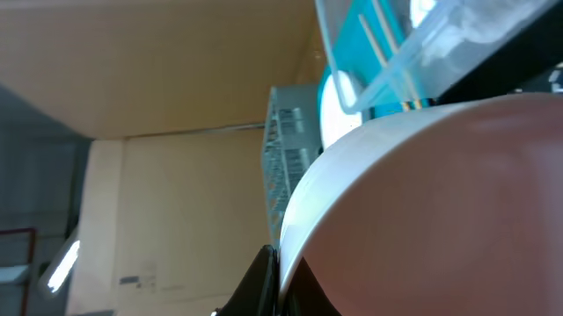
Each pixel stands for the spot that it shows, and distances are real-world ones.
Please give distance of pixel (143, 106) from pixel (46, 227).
188.9 cm

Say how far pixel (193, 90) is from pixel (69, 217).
195.4 cm

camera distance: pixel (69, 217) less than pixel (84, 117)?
No

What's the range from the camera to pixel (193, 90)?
84.0 cm

